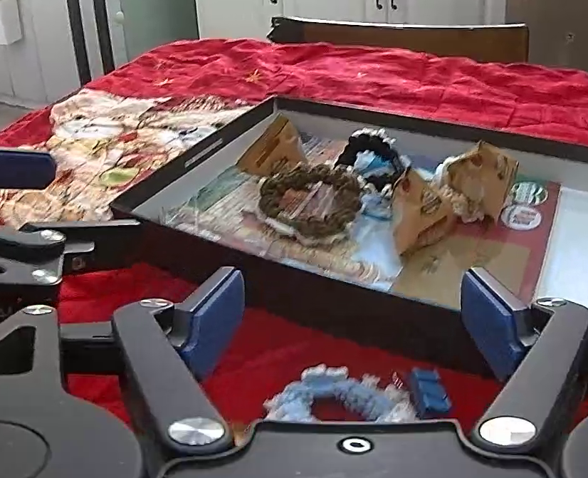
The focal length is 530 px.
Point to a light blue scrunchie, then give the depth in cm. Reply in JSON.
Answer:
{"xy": [349, 395], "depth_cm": 24.2}

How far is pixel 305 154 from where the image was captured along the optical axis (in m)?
0.417

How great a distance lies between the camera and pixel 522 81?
573 mm

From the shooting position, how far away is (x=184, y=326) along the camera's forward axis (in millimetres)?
97

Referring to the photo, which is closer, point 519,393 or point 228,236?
point 519,393

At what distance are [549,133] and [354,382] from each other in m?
0.344

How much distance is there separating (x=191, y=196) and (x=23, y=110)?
2.996 meters

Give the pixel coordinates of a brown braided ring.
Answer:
[278, 199]

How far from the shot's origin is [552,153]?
1.251 ft

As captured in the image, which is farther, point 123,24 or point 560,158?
point 123,24

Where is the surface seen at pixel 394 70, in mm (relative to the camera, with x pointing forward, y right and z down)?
(623, 122, -206)

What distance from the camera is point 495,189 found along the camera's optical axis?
13.13 inches

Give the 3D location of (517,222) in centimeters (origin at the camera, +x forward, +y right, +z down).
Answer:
(34.9, 15.5, -0.8)

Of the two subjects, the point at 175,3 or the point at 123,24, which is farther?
the point at 175,3

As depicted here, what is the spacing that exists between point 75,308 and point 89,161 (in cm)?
21.7

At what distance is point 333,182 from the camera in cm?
37.3

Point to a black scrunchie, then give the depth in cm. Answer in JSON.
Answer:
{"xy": [368, 145], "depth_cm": 40.9}

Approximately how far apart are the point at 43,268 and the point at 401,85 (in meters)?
0.525

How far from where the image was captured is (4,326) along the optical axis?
0.081 m

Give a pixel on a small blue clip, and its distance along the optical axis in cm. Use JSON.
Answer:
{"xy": [428, 391], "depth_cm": 24.7}

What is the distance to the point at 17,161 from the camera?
22.1cm
